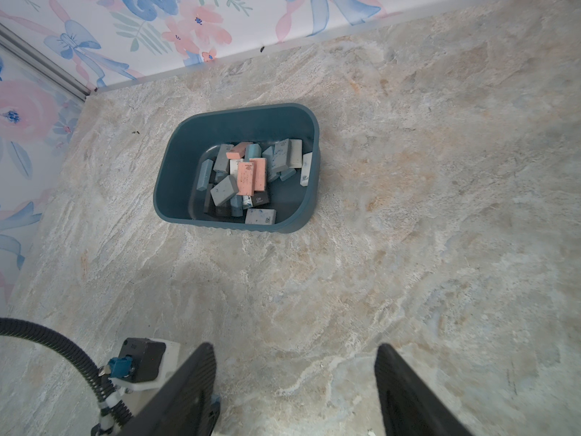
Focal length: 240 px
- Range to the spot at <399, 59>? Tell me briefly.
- About 36.5 cm.
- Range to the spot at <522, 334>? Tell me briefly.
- About 23.2 cm.
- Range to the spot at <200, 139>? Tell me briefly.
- About 41.7 cm.
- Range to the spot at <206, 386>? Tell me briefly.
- About 8.7 cm.
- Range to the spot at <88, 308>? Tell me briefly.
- About 43.9 cm.
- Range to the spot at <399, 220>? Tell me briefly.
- About 30.0 cm.
